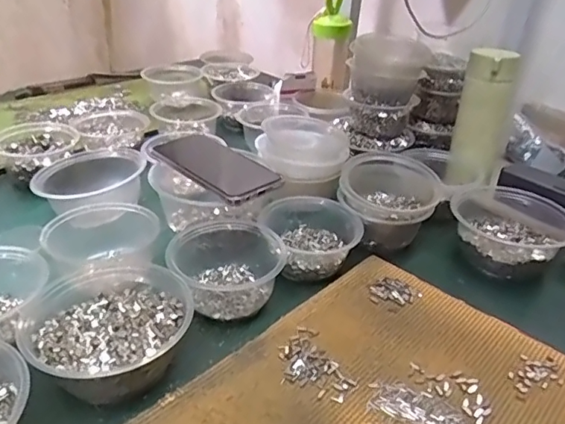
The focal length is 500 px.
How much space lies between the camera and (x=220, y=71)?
1023mm

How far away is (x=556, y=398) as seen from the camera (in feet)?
1.36

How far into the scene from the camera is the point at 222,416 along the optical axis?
39.7cm

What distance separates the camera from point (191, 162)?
630mm

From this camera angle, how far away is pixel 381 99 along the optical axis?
2.429ft

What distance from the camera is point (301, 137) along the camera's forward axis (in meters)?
0.68

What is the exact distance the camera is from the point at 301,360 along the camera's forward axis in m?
0.44

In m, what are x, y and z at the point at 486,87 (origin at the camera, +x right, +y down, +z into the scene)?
(0.271, -0.165, 0.671)

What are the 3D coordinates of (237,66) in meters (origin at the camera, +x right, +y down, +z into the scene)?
(-0.092, -0.295, 1.029)

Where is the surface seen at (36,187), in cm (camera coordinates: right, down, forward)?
(-28.8, -2.8, 59.3)

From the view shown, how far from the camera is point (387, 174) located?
2.094ft

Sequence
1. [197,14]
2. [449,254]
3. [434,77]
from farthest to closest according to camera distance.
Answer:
[197,14] → [434,77] → [449,254]

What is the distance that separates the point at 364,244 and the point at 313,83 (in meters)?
0.43

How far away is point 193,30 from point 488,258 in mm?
1239

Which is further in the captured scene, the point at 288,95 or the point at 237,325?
the point at 288,95

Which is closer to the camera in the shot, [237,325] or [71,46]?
[237,325]

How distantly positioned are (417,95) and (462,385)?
0.48m

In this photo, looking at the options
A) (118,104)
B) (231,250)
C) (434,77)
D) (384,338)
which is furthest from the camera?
(118,104)

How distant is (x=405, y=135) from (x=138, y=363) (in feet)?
1.80

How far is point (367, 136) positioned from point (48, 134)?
1.550ft

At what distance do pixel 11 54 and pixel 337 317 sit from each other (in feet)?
5.37

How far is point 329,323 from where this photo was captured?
1.583ft

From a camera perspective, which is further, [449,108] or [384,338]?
[449,108]
